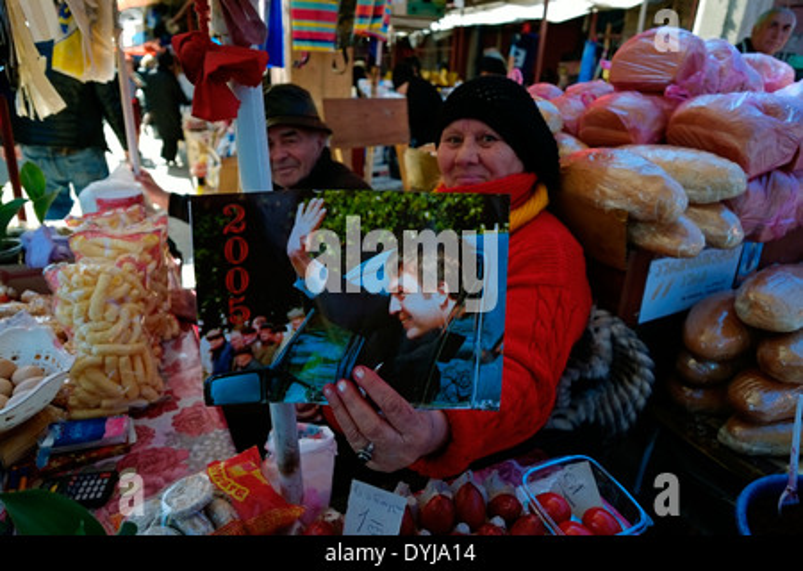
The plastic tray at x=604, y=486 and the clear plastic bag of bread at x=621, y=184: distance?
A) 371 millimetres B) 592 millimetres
B) 592 millimetres
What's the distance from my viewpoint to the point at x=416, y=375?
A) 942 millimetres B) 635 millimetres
B) 635 millimetres
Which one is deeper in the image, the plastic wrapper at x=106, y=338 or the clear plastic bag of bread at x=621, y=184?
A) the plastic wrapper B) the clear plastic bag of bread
B) the clear plastic bag of bread
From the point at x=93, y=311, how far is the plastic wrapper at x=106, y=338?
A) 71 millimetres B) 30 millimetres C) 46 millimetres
C) 46 millimetres
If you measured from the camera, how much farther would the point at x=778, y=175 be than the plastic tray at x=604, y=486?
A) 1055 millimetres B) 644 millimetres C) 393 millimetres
B) 644 millimetres
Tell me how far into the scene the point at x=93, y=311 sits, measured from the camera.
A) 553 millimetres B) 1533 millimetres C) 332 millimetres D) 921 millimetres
D) 921 millimetres
